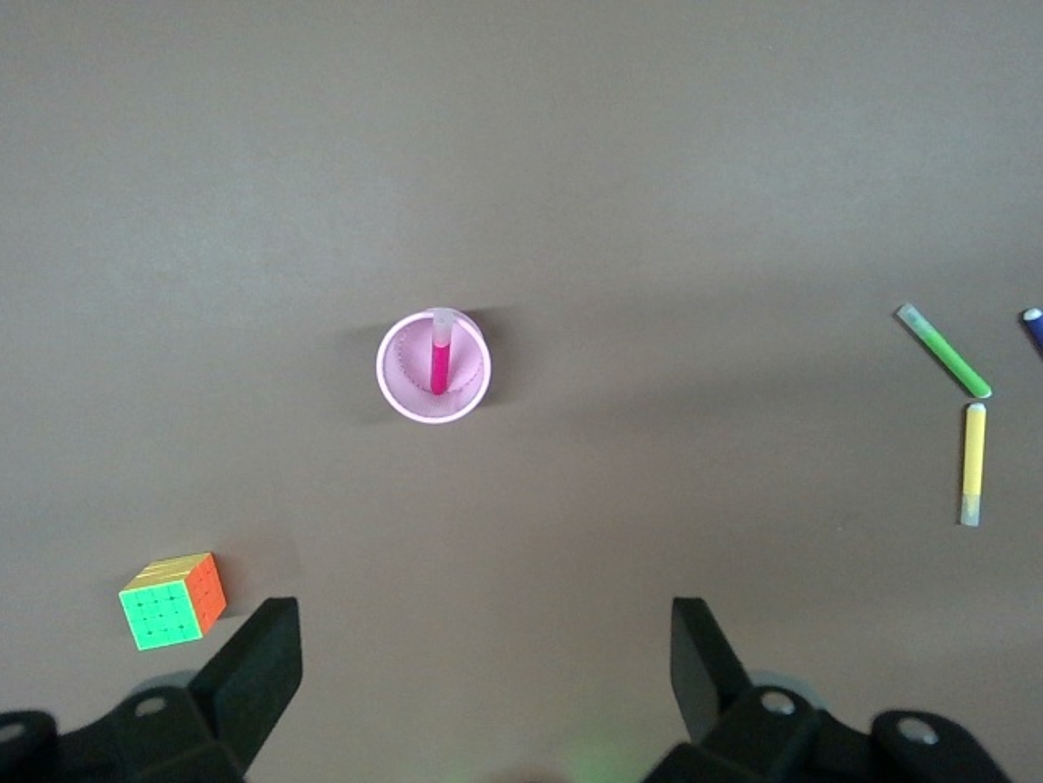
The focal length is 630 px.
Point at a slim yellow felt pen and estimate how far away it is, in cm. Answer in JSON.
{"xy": [973, 464], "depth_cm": 65.2}
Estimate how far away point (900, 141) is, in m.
0.587
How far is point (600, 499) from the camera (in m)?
0.638
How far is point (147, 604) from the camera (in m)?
0.567
